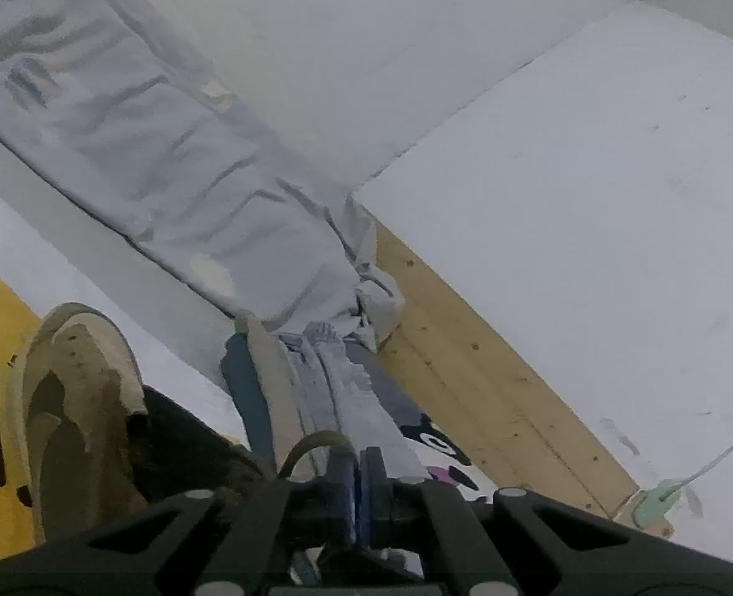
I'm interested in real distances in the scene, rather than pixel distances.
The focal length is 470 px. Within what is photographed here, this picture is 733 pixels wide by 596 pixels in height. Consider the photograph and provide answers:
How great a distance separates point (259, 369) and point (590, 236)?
113.5 centimetres

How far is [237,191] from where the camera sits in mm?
891

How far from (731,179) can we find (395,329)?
125.3 centimetres

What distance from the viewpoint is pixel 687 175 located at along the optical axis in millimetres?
1243

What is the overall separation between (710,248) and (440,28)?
1166 mm

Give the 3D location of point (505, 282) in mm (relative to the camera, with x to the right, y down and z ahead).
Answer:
(400, -49, 1302)

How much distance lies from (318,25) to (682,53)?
1.586 meters

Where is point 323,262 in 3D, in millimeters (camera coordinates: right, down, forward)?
(-94, -78, 1020)

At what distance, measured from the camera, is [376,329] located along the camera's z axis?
1143 mm

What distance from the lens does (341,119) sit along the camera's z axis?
1515mm

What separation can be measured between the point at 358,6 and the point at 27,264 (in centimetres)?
137.4

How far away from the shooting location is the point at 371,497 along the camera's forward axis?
102 millimetres

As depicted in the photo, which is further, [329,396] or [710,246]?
[710,246]

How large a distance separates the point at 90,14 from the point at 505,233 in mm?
1232

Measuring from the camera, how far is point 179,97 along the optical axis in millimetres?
805

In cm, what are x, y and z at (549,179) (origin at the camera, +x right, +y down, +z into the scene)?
(60.4, -40.2, 143.1)

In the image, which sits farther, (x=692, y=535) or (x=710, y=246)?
(x=710, y=246)

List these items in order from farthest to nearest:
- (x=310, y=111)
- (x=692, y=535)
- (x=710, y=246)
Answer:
(x=310, y=111) → (x=710, y=246) → (x=692, y=535)

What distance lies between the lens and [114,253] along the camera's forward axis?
19.89 inches

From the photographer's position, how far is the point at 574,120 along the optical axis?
4.997ft

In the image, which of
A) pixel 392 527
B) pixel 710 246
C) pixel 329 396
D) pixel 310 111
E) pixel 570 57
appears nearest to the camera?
pixel 392 527

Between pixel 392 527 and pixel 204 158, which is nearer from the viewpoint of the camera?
pixel 392 527

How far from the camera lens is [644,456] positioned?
3.019 ft
